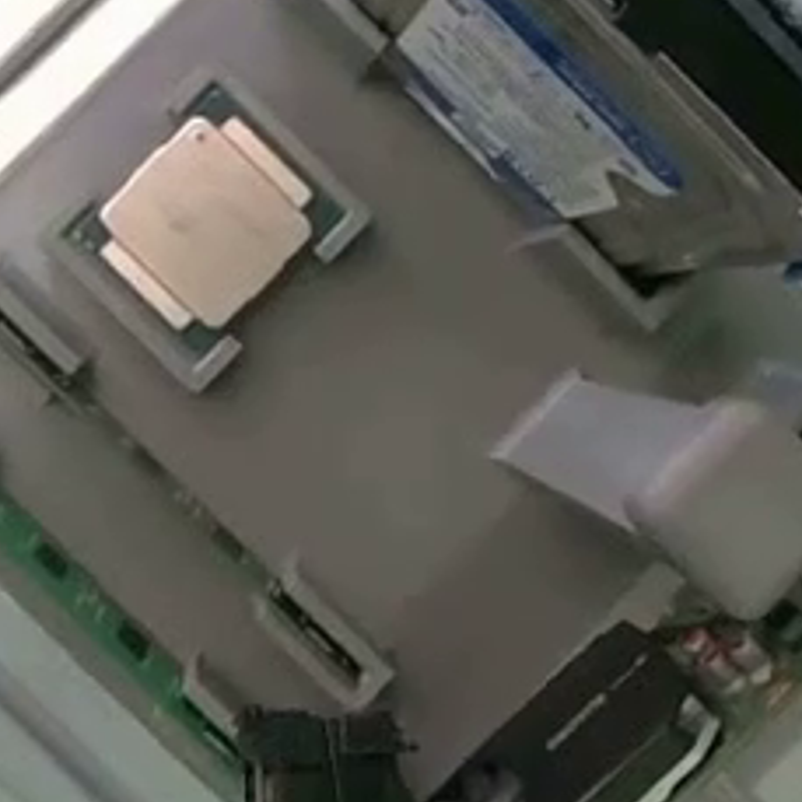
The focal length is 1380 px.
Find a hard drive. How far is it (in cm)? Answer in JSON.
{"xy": [562, 96], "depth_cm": 26.5}
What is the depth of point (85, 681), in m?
0.369
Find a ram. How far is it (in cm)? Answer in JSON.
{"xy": [54, 562], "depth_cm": 35.2}
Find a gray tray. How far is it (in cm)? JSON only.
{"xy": [439, 418], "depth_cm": 36.6}
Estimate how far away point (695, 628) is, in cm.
32.4
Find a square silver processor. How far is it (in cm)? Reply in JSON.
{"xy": [208, 222], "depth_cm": 34.9}
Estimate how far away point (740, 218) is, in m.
0.243
